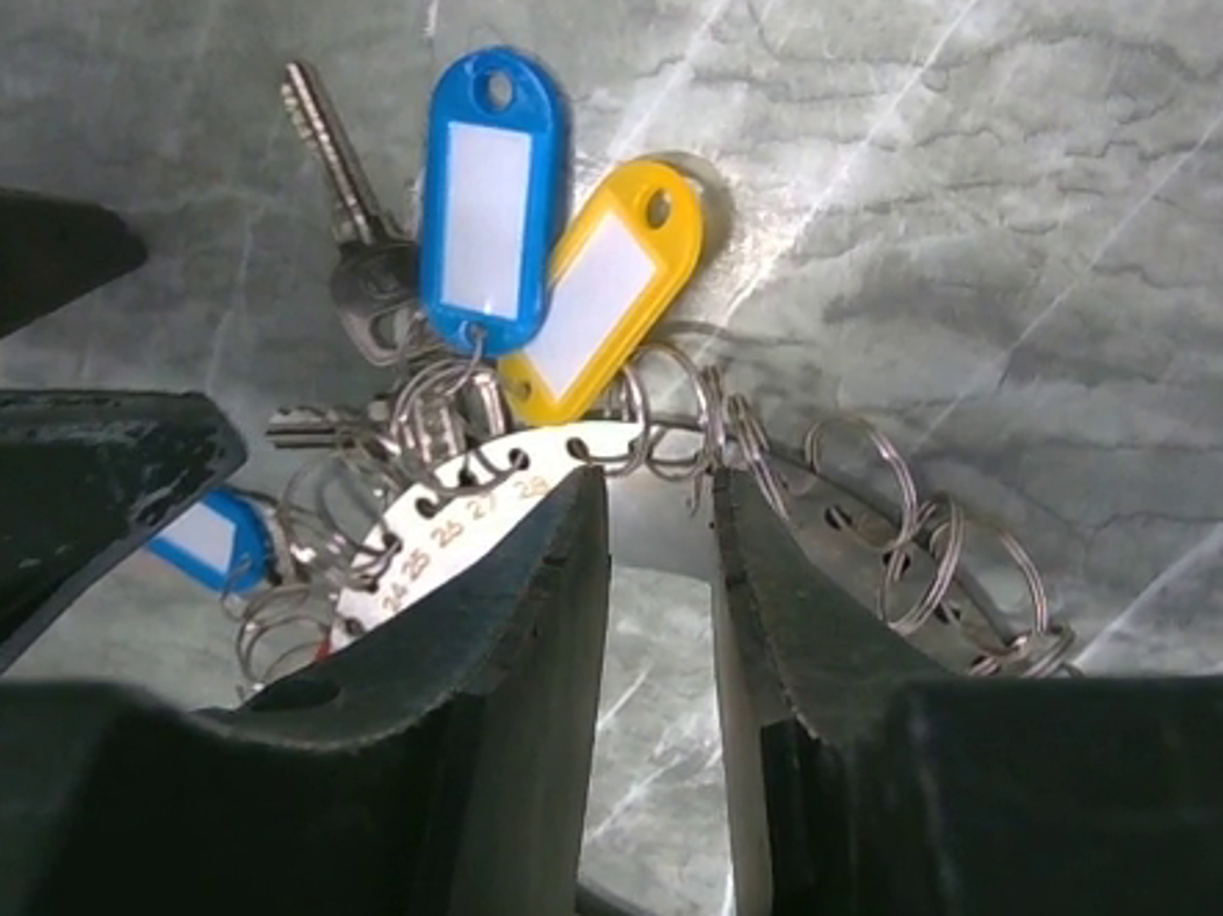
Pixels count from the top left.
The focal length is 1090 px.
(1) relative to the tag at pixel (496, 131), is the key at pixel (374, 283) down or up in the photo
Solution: down
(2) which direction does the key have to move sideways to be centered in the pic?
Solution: right
